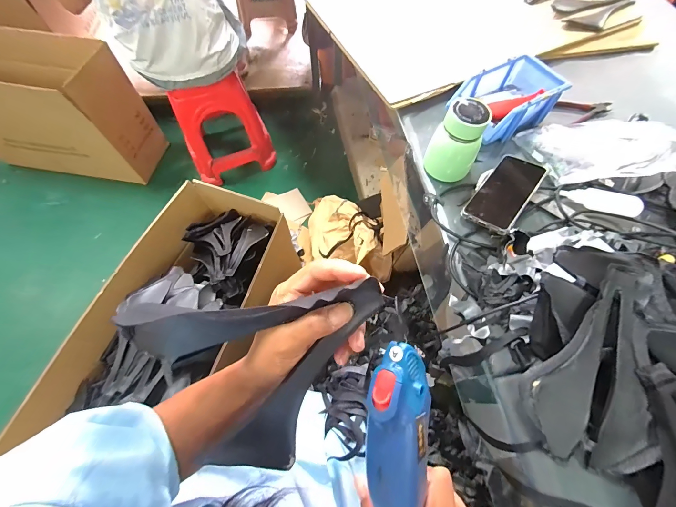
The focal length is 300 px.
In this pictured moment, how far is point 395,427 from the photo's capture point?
0.195 m

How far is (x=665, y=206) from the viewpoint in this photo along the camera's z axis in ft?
1.648

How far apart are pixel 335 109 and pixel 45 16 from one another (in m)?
1.537

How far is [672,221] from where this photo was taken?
0.491m

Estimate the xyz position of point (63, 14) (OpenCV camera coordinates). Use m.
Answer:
(-1.465, -1.277, 1.589)

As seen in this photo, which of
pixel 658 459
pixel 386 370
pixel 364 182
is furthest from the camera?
pixel 364 182

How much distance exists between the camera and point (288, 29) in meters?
2.013

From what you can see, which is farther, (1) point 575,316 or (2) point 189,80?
(2) point 189,80

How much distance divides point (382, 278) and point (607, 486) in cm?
77.2

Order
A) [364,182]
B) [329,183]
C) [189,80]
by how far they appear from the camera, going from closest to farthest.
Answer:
[189,80] < [364,182] < [329,183]

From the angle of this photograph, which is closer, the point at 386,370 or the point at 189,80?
the point at 386,370

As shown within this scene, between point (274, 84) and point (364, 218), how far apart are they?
112.8cm

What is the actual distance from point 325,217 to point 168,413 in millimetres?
1030

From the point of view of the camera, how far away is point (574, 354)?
0.357m

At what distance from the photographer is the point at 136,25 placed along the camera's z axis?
0.937 meters

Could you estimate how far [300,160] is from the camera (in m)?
1.703

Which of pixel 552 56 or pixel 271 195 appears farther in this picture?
pixel 271 195

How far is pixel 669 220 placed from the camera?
0.494m

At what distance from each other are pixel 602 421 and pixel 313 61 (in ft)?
6.253

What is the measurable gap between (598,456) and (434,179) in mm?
448

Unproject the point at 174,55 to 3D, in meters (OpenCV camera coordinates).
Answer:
(-0.560, -0.675, 1.019)

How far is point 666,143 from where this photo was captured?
425 millimetres

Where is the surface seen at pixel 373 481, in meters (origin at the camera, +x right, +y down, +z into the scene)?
(0.025, 0.160, 0.210)
